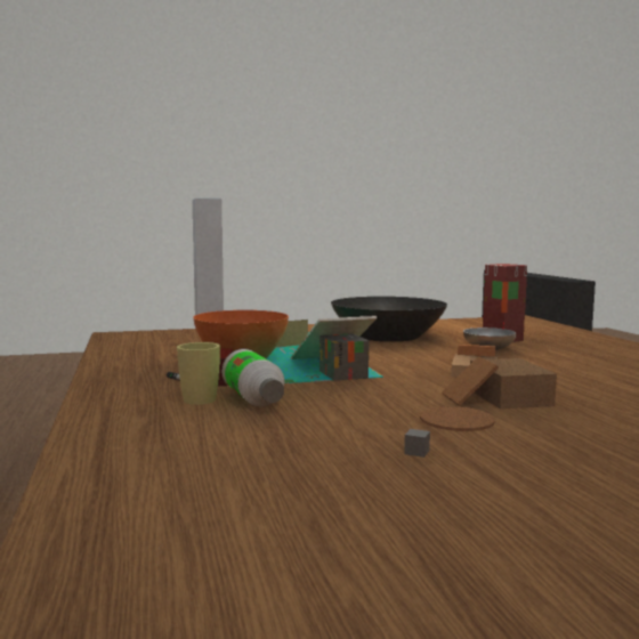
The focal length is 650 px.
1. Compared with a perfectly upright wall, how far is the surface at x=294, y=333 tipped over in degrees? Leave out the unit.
0
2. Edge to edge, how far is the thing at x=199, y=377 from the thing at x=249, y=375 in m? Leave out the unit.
0.014
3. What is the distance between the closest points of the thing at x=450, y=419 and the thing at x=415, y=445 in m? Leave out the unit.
0.079
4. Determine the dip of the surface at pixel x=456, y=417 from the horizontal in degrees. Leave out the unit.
0
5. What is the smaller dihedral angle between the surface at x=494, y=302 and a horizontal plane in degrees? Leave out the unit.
90
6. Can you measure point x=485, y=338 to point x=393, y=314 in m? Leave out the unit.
0.183
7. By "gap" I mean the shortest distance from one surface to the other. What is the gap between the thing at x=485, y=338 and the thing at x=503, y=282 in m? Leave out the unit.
0.023
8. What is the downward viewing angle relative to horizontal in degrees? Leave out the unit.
8
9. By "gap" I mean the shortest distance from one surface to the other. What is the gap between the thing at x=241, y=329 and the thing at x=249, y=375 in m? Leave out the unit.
0.109
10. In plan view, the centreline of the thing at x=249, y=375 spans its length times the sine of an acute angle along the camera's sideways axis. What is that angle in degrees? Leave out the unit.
24
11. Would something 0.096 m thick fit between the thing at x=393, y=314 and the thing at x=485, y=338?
No.
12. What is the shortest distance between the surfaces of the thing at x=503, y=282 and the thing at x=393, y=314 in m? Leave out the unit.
0.075
